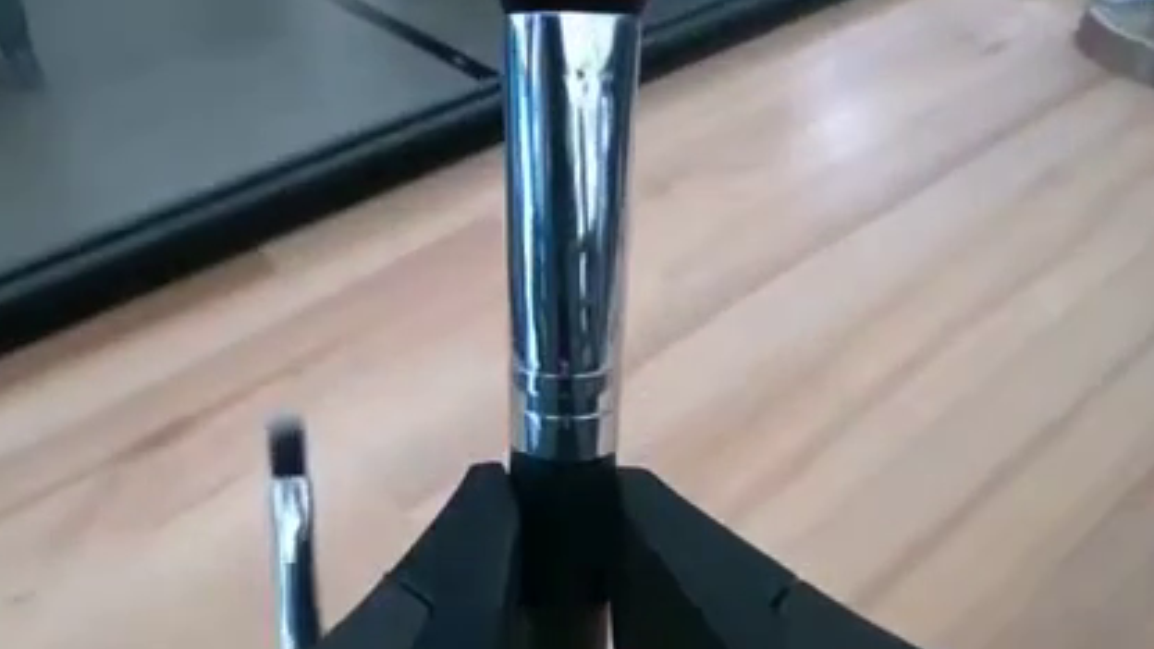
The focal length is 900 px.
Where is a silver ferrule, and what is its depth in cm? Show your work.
Pixel: (570, 48)
Edge pixels: (572, 15), (572, 459)
Size in the image = 459 - 15 = 444 px
True size ≈ 4.3 cm
Depth = focal length · true size / size in the image = 900 · 4.3 / 444 = 8.7 cm
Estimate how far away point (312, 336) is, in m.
0.286
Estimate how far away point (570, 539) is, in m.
0.095
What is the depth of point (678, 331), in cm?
28.4
